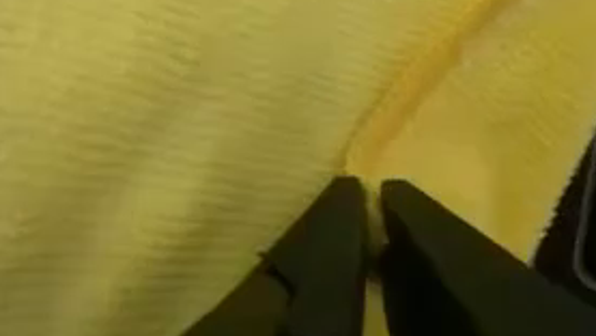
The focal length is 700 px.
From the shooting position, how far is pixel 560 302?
2.67 inches

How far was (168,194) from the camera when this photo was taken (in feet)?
0.32

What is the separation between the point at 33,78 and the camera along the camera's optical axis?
0.08 metres

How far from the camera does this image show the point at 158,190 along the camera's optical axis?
0.312ft

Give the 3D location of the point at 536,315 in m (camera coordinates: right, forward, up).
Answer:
(0.022, 0.065, -0.013)

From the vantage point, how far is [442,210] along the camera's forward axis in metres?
0.09

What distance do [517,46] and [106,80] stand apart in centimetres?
7.8

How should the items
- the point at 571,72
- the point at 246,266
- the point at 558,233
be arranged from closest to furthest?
1. the point at 246,266
2. the point at 571,72
3. the point at 558,233

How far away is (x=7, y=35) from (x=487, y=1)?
84mm

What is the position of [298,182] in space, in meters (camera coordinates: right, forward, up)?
(0.000, 0.111, -0.002)

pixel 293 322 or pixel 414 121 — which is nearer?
pixel 293 322

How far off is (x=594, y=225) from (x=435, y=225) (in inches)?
3.85

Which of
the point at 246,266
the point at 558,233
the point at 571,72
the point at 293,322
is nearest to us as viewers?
the point at 293,322

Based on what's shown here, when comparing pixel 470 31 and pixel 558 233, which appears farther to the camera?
pixel 558 233

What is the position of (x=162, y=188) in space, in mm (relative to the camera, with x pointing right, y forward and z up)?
(-18, 95, -3)

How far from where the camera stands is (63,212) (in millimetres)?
87

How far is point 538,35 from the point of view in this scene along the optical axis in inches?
5.04

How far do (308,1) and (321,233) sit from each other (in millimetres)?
38

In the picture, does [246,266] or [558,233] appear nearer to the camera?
[246,266]

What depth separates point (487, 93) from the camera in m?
0.13

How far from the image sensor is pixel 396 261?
0.09 m

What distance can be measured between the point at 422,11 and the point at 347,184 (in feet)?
0.12

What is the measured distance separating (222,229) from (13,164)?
0.107 feet
